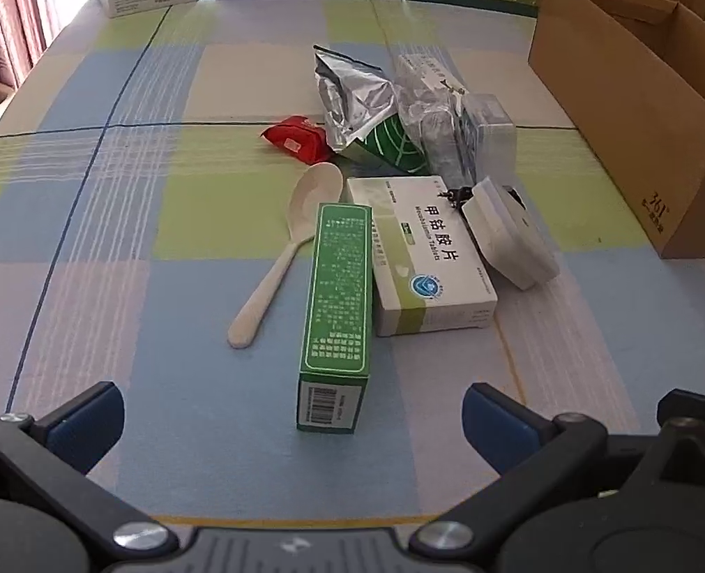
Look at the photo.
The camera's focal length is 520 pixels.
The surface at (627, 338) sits 319 mm from the camera.
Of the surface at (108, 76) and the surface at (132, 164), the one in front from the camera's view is the surface at (132, 164).
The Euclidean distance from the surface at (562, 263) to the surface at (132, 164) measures 348 mm.
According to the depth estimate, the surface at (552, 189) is 423 mm from the camera.
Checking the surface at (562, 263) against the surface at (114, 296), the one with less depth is the surface at (114, 296).
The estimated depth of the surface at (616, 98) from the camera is 413 mm.
